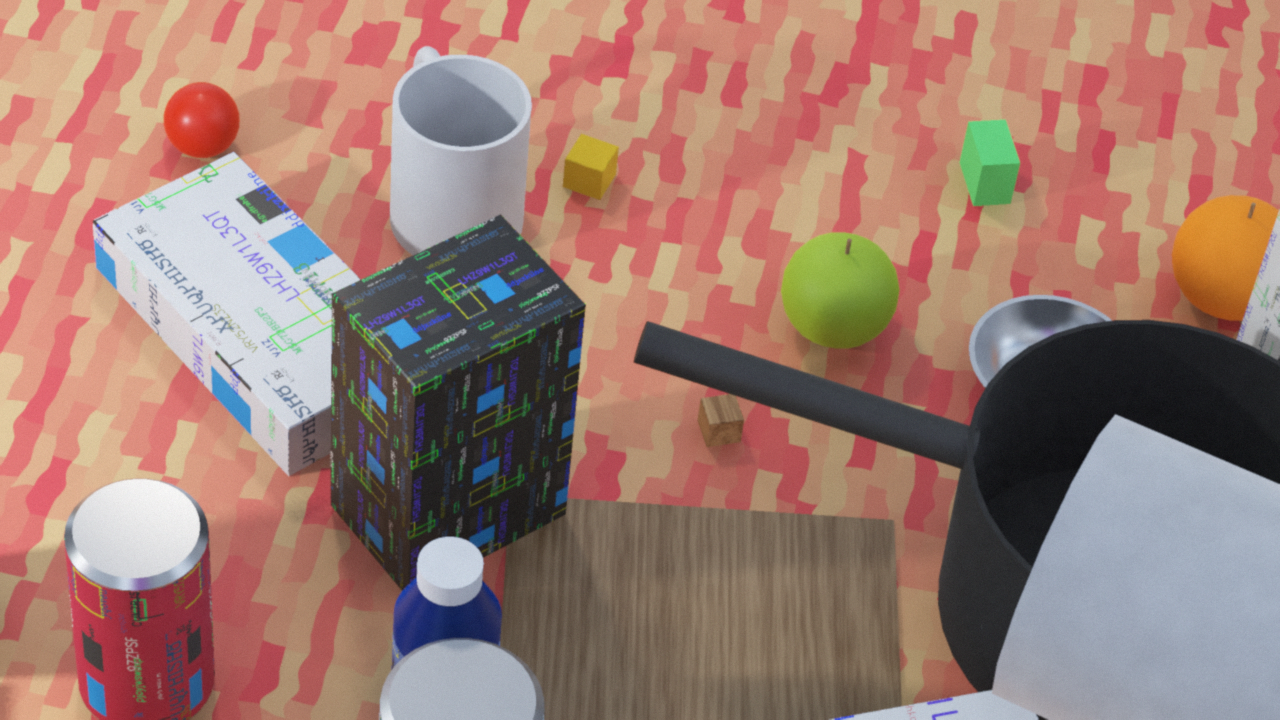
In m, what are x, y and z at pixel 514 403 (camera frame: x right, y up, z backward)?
(-0.061, -0.021, -1.506)

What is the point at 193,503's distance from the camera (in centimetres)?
144.2

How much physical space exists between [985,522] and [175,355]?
0.458 meters

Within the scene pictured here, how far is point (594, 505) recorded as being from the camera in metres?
1.614

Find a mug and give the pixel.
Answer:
(454,175)

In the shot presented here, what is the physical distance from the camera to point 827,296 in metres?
1.661

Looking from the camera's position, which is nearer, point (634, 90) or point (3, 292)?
point (3, 292)

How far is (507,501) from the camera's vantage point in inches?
61.53

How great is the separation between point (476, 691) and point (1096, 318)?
1.571ft

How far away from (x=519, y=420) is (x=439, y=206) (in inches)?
8.15

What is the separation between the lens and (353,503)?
157.2 centimetres

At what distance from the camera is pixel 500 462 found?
1534 millimetres

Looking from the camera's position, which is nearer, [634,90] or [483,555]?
[483,555]

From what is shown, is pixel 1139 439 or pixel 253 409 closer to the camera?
pixel 1139 439

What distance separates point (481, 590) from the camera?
4.703ft

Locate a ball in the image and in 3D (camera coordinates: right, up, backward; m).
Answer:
(201, 120), at (-0.245, 0.134, -1.730)

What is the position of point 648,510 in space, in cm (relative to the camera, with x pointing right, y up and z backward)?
(0.4, -7.8, -161.5)

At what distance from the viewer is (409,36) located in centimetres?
184.2

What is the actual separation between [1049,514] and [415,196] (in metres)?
0.383
